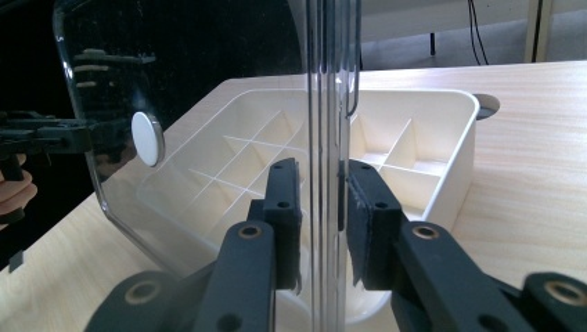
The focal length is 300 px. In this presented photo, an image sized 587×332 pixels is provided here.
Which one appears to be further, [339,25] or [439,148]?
[439,148]

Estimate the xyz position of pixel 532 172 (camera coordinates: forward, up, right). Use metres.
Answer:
(0.244, -0.005, 0.196)

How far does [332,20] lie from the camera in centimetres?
7.2

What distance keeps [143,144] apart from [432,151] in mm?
258

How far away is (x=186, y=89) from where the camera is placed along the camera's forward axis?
0.195 metres

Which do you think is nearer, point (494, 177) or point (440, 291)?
point (440, 291)

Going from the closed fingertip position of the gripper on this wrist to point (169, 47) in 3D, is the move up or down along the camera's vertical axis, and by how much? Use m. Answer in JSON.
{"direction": "up", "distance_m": 0.084}

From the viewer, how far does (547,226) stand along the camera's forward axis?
0.691 feet

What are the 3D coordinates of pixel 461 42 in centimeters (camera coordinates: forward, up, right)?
(164.8, 68.2, 93.0)

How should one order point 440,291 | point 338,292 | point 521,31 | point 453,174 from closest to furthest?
point 440,291 → point 338,292 → point 453,174 → point 521,31

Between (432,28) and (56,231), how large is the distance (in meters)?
1.685

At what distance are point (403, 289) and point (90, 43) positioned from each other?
30.1cm

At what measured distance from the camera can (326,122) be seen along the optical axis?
81mm

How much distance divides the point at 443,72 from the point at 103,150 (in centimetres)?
41.0

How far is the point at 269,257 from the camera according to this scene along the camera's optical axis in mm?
61

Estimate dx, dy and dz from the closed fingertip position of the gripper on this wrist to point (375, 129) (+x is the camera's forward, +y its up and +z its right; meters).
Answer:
(0.196, 0.044, 0.076)

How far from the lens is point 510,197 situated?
23.7 cm

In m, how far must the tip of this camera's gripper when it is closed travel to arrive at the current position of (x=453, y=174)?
0.132

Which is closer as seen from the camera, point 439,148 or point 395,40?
point 439,148

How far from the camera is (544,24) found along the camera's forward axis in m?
1.148

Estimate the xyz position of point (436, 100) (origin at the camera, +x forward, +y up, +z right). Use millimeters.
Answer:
(248, 54, 119)

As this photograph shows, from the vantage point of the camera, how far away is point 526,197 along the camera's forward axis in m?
0.231

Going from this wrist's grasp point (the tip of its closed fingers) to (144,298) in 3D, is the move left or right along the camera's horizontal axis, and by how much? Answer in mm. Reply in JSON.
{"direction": "left", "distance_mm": 36}

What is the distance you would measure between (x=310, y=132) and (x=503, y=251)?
20.4cm

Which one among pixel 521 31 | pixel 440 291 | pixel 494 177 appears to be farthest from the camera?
pixel 521 31

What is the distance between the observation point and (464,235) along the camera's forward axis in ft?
0.750

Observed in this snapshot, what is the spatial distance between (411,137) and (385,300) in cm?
18.2
